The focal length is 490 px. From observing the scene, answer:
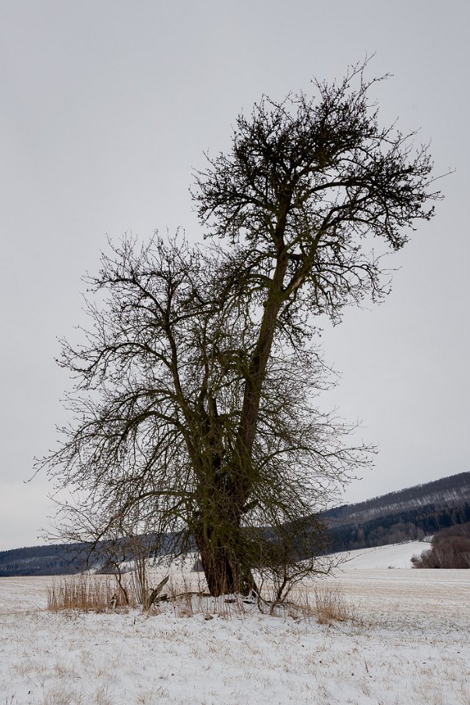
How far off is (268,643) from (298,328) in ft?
24.4

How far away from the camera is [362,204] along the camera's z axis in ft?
38.5

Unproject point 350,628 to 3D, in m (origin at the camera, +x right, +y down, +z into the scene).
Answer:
(2.09, 4.99, 8.70)

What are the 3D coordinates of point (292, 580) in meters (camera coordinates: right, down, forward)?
(1.20, 4.77, 10.06)

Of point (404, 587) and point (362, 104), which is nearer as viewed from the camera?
point (362, 104)

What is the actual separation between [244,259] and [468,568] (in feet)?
235

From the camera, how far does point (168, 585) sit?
37.0ft

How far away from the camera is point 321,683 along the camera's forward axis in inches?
182

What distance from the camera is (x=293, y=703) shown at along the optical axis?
13.3 ft

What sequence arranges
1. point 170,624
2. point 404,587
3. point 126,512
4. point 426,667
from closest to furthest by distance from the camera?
point 426,667 < point 170,624 < point 126,512 < point 404,587

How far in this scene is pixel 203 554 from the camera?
1065cm

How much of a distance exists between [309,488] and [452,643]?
11.9 feet

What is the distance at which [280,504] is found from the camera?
9918mm

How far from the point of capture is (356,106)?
36.7 ft

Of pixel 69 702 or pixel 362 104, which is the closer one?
pixel 69 702

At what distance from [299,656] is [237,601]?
3.92 metres

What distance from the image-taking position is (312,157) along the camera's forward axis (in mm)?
11462

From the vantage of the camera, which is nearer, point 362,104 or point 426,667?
point 426,667

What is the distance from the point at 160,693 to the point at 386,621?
26.9 ft

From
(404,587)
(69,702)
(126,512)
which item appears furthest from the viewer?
(404,587)

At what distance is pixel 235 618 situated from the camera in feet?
28.8

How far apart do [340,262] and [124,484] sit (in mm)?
7300

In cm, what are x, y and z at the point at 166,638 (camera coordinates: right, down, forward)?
(-102, 424, 713)
